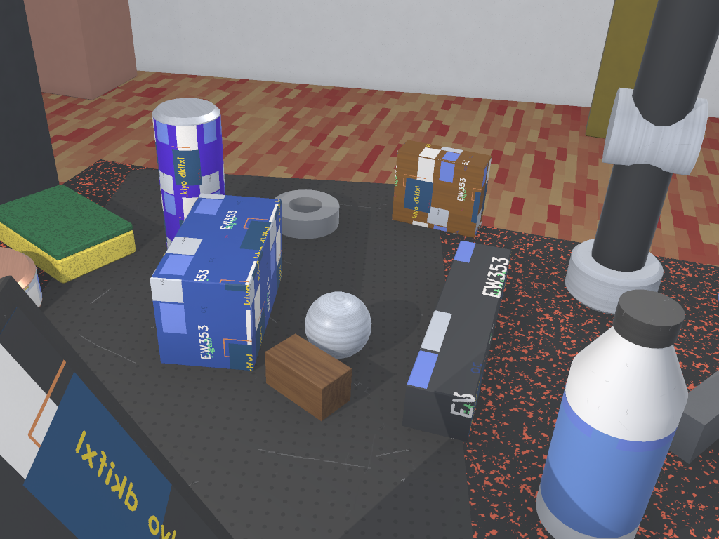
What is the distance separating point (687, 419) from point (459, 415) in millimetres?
140

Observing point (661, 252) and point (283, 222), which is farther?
point (661, 252)

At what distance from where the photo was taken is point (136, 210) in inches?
27.74

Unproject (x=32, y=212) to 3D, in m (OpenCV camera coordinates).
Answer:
(-0.286, -0.050, 0.633)

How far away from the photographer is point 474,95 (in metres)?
3.387

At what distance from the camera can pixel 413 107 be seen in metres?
3.240

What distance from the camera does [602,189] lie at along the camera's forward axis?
8.556 ft

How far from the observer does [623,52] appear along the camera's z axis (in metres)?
2.833

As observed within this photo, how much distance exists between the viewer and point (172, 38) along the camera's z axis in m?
3.405

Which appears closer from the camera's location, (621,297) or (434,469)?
(621,297)

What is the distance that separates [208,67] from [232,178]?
2.881m

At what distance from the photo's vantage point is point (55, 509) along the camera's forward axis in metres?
0.234

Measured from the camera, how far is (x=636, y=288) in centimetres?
57.4

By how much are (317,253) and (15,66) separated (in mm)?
1589

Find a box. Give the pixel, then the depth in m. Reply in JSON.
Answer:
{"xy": [457, 343], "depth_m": 0.492}

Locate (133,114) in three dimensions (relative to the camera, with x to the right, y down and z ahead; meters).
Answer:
(-0.943, -0.649, 3.020)

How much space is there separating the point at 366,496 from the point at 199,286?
0.172 m

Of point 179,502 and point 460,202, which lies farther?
point 460,202

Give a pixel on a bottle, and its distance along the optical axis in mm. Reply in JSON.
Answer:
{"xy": [615, 423], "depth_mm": 348}
